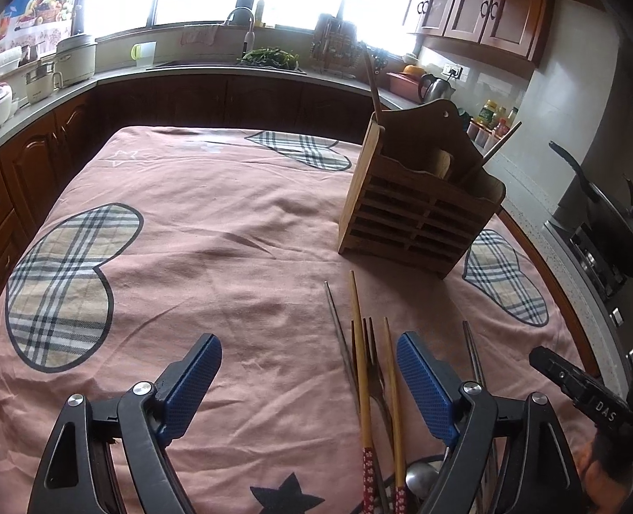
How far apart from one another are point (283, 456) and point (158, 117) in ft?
4.662

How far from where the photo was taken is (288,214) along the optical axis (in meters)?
0.307

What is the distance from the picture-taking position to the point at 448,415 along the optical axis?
6.3 cm

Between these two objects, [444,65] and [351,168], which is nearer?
[351,168]

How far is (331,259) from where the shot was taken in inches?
10.80

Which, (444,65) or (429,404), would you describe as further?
(444,65)

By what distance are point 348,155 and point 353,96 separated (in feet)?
2.854

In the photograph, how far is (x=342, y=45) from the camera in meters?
1.187

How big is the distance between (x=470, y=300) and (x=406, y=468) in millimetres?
215

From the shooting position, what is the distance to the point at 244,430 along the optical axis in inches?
5.46

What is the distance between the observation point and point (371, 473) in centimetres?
13.1

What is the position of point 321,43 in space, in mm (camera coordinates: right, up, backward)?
(44, 1242, -1162)

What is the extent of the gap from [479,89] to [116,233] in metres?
1.671

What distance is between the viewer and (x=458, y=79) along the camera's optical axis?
1.179 metres

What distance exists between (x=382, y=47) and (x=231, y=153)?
1.528 meters

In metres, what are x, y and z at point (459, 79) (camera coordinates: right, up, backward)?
(0.894, 1.101, -1.171)

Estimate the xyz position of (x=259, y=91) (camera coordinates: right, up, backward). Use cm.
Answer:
(-25.7, 77.9, -103.7)

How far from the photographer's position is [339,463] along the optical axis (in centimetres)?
13.7

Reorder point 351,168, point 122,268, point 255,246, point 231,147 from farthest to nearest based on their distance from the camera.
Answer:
point 351,168 > point 231,147 > point 255,246 > point 122,268

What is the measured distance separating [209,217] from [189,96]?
3.656ft

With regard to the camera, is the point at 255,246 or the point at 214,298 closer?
the point at 214,298

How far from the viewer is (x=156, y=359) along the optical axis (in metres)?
0.153

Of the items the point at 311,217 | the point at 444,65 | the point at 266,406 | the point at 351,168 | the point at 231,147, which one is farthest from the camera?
the point at 444,65
